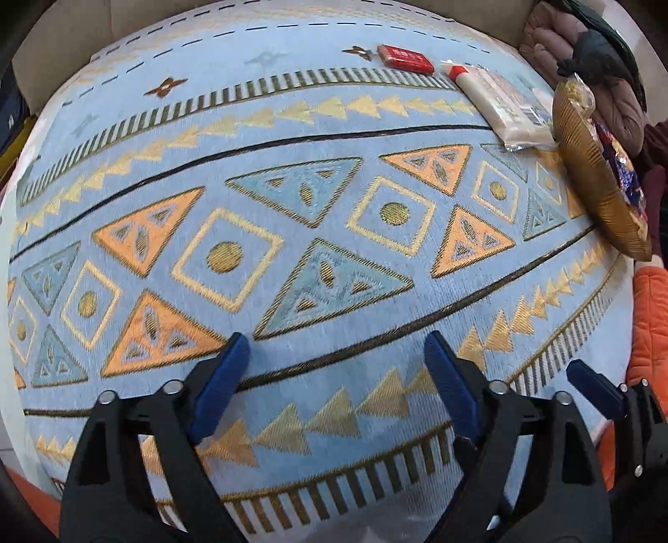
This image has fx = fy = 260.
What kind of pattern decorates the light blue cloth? Geometric shapes and stripes
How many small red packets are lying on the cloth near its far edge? One
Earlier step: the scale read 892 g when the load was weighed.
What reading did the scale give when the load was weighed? 892 g
Please tell me whether the small red packet seen at x=405, y=58 or point x=508, y=419 is farther from the camera. The small red packet seen at x=405, y=58
I want the depth gap: how far behind point x=299, y=233 is the white packet seen at x=501, y=104? 0.04 meters
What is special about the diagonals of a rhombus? They cross at right angles and cut each other in half.
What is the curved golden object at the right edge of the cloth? A gold-coloured basket or bowl
